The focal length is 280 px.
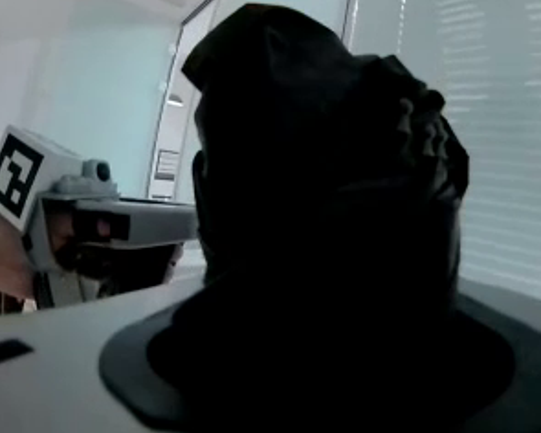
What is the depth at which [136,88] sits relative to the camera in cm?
232.7

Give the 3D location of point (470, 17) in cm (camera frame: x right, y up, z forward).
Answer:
(41.2, 41.1, 38.1)

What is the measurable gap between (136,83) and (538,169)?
2.837m

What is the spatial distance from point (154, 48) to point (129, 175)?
1176 mm

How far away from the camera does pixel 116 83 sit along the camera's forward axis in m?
2.280

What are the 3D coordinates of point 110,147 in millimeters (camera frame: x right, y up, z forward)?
(-1425, 528, 2365)

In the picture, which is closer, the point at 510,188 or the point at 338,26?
the point at 510,188

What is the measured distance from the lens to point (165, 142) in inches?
94.16

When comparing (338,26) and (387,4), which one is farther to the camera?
(338,26)

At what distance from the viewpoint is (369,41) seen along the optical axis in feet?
1.978

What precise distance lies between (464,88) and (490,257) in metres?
0.340

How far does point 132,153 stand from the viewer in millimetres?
2409

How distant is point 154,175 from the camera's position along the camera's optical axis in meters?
2.411

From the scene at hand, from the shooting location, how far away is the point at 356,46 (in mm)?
639

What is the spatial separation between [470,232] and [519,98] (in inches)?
10.78

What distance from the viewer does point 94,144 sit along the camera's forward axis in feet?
7.637

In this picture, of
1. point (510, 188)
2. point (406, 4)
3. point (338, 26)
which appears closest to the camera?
point (510, 188)
